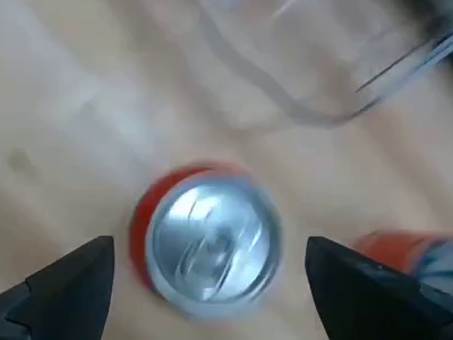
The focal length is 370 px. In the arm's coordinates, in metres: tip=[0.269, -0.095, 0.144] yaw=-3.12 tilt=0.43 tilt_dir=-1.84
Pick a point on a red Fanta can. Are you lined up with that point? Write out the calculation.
Red Fanta can: pixel (206, 241)
Spot straight below the gripper: (170, 232)
Offset right in the picture ~ 0.022 m
Offset up in the picture ~ -0.005 m
Picture right, in the arm's axes = (cos(yaw), sin(yaw)) = (cos(-3.12), sin(-3.12)) = (-1.000, -0.022)
Picture up, in the arm's axes = (-sin(yaw), cos(yaw)) = (0.022, -1.000)
Move = offset right * picture right + offset up * picture up = 0.022 * (-1.000, -0.022) + (-0.005) * (0.022, -1.000) = (-0.022, 0.005) m
Goal = tip + move = (0.269, -0.095) + (-0.022, 0.005) = (0.247, -0.090) m
Length of the move = sqrt((-0.022)**2 + 0.005**2) = 0.023 m
Lined up (within 0.02 m)? 0.023 >= 0.02, so no
